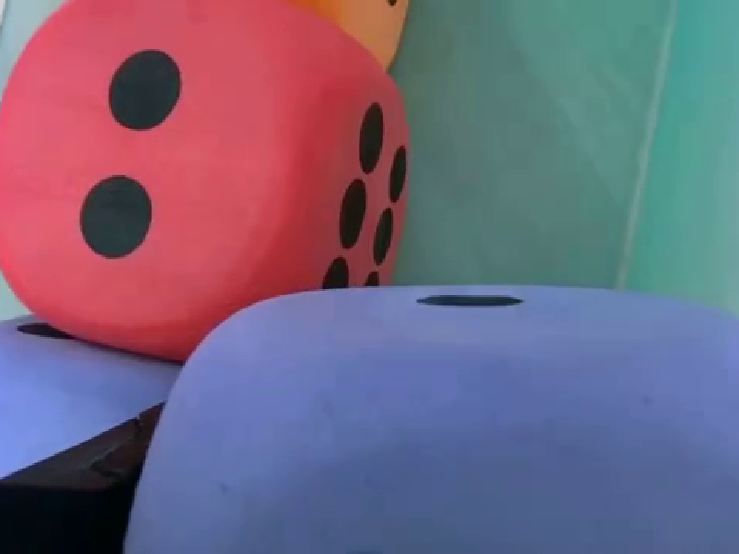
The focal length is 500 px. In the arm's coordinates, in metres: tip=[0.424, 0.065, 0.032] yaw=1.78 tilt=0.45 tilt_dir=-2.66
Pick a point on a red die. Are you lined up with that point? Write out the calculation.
Red die: pixel (197, 170)
Spot straight below the gripper: (458, 369)
Error right in the picture ≈ -0.042 m
Error up in the picture ≈ 0.035 m
Picture right, in the arm's axes = (cos(yaw), sin(yaw)) = (cos(1.78), sin(1.78)) = (-0.208, 0.978)
Picture up, in the arm's axes = (-sin(yaw), cos(yaw)) = (-0.978, -0.208)
Move = error right × picture right + error up × picture up = -0.042 × (-0.208, 0.978) + 0.035 × (-0.978, -0.208) = (-0.025, -0.048) m
Target = tip + move = (0.424, 0.065) + (-0.025, -0.048) = (0.399, 0.017) m
Distance to move = √((-0.025)² + (-0.048)²) = 0.054 m
Lined up (within 0.02 m)? 0.054 ≥ 0.02, so no
